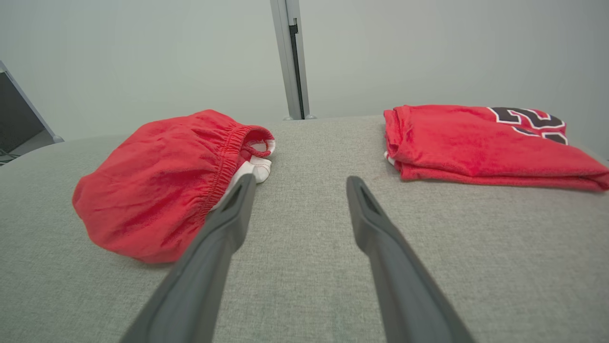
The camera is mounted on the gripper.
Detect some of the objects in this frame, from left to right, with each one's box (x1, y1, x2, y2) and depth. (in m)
folded red towel: [72, 110, 275, 263]; 0.180 m
folded red towel: [384, 105, 609, 192]; 0.233 m

